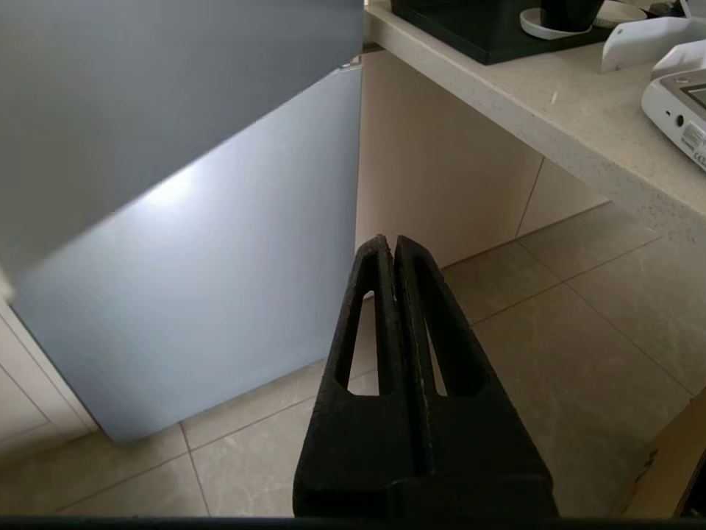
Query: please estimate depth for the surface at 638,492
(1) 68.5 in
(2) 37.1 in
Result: (2)
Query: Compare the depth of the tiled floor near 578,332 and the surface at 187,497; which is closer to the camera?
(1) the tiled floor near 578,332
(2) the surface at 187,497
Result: (2)
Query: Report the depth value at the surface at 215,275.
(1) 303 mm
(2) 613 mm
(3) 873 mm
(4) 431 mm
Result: (3)
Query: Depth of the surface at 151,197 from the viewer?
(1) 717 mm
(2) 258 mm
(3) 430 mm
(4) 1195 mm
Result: (1)
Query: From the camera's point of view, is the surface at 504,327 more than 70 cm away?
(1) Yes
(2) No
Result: (1)
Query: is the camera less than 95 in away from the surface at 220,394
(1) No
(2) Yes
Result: (2)
